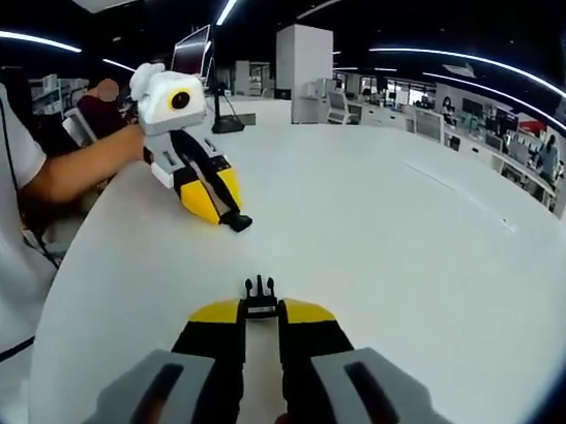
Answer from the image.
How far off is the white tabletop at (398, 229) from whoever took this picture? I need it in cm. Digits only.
21.9
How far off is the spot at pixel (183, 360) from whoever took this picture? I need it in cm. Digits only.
5.6
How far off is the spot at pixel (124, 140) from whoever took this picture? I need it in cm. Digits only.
25.2
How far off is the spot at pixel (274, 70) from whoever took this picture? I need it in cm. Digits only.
473.7
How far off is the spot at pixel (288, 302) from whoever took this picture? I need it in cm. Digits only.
11.1
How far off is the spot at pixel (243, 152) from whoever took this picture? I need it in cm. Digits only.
42.1
